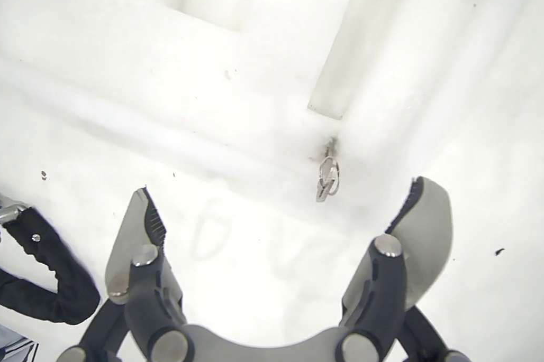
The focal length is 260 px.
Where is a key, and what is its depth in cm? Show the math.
Location: (327, 176)
Opposite edges: (326, 197), (331, 155)
Size in pixels = sqrt((331 - 326)**2 + (197 - 155)**2) = 42 px
True size ~ 2.6 cm
Depth = focal length * true size / size in pixels = 260 * 2.6 / 42 = 16.1 cm
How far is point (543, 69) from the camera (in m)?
0.15
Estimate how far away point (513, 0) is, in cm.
11.5
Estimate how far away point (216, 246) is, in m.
0.23
